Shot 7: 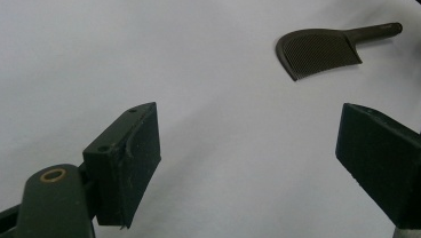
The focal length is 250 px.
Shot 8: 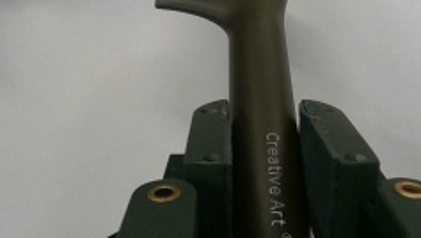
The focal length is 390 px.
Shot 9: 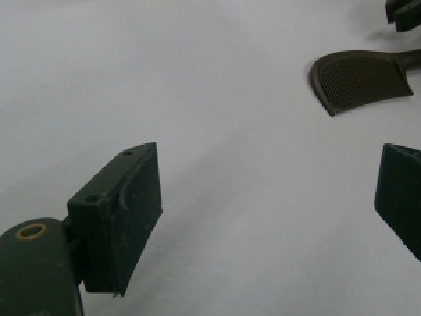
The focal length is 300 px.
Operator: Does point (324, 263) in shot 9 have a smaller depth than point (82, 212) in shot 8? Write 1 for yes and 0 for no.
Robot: 1
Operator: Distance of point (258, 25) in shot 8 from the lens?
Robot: Approximately 10.9 centimeters.
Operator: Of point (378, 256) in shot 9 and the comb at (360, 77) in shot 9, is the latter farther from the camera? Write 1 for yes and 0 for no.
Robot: 1
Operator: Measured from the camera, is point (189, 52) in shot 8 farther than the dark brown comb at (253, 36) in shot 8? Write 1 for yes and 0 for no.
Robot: 1
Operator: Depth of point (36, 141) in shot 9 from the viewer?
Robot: Approximately 15.0 centimeters.
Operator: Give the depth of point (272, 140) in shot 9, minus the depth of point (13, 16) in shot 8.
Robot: -12.9 centimeters.
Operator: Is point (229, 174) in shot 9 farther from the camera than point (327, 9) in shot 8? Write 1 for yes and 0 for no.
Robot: 0
